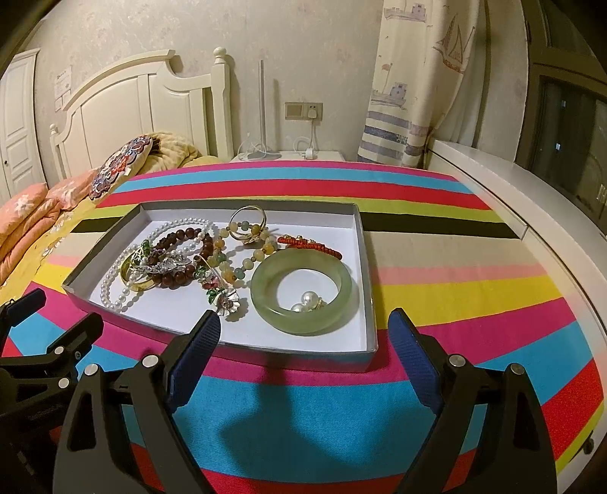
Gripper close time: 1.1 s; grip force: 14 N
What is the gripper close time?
1.1 s
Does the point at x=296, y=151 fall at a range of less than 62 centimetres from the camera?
Nope.
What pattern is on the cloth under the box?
Multicoloured stripes
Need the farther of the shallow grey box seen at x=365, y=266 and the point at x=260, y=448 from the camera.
The shallow grey box seen at x=365, y=266.
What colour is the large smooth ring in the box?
The large smooth ring is pale green.
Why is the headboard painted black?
The headboard isn't black; it is a cream-white colour.
